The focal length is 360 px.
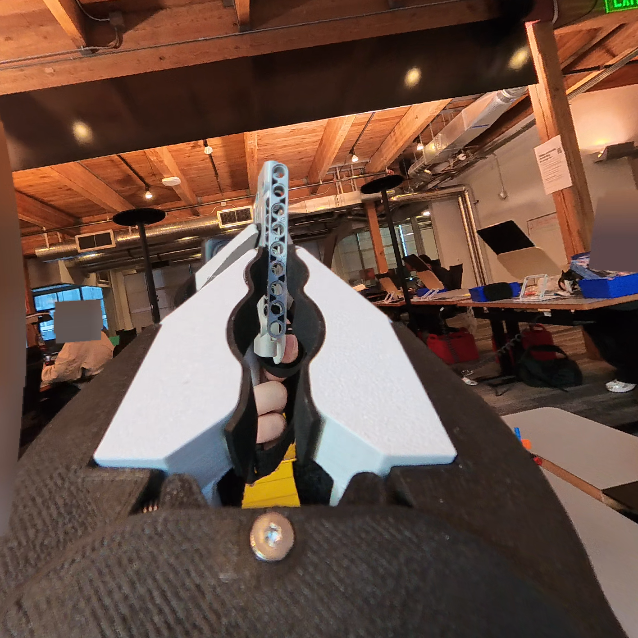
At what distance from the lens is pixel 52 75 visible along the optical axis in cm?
239.4

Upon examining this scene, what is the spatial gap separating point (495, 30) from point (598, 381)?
287.0cm

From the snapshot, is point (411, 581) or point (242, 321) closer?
point (411, 581)

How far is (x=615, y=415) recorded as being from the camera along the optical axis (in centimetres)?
237.2

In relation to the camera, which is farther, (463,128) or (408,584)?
(463,128)

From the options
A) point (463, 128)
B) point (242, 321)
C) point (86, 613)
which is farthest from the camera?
point (463, 128)

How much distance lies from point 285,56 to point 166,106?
1.035 m

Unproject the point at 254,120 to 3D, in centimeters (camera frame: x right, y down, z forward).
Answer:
(-53.7, -159.4, 268.9)

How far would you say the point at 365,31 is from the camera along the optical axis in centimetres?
279.1

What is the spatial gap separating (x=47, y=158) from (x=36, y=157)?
3.38 inches

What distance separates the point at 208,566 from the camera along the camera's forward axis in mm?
49

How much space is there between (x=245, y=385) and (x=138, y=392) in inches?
0.88

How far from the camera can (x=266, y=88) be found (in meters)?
2.686

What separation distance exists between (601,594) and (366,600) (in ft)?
0.106

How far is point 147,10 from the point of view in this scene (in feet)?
8.084

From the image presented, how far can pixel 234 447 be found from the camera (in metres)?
0.074

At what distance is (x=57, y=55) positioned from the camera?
7.806 feet

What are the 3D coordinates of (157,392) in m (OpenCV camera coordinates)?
(-0.035, 0.015, 0.074)

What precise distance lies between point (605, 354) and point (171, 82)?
364.3 cm

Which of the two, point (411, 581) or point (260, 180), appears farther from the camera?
point (260, 180)

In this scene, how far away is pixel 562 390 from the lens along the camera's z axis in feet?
9.544

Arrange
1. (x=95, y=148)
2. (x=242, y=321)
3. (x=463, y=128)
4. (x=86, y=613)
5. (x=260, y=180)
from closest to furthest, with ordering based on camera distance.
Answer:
(x=86, y=613) < (x=242, y=321) < (x=260, y=180) < (x=95, y=148) < (x=463, y=128)

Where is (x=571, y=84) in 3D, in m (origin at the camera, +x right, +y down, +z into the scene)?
(3.342, -3.219, 5.053)
